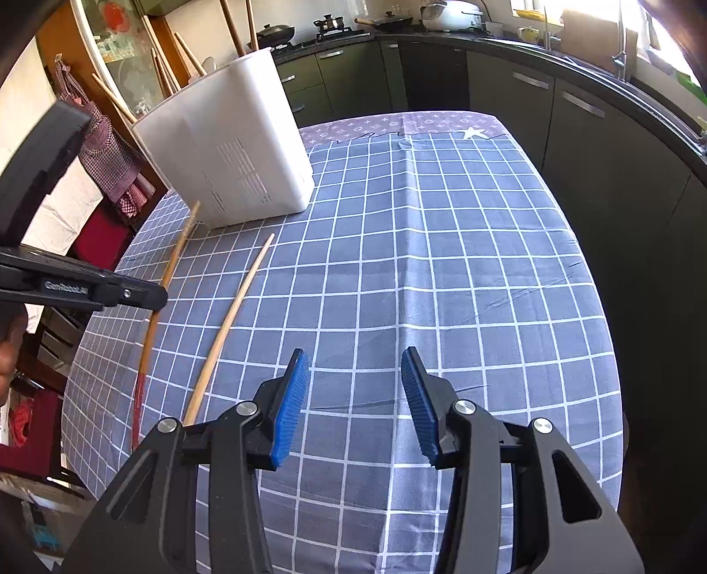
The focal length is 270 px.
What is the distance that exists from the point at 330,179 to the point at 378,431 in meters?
0.250

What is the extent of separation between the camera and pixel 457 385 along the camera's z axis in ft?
0.458

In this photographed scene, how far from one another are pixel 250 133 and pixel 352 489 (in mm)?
252

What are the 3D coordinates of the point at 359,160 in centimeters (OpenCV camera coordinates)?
(1.0, -15.3, 29.2)

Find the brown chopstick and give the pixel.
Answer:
(150, 336)

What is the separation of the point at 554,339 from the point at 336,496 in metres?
0.161

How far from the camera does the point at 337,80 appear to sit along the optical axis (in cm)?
130.9

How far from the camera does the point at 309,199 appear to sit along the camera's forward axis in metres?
0.259

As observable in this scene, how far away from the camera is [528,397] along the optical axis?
0.123 m

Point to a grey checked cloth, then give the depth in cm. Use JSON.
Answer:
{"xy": [442, 265], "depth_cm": 18.6}

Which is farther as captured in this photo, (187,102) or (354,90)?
(354,90)

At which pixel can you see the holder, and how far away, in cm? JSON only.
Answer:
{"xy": [230, 145], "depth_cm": 18.7}

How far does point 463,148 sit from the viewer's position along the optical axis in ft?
0.875

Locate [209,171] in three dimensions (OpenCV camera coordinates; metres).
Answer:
(-0.131, -0.111, 0.210)

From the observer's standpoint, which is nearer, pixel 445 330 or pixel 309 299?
pixel 445 330

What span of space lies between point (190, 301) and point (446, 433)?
0.242 m

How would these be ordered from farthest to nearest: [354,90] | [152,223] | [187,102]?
[354,90] → [152,223] → [187,102]

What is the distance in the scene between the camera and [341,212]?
0.244m

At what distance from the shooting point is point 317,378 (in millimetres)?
161

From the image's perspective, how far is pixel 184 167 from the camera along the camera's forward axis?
0.203m
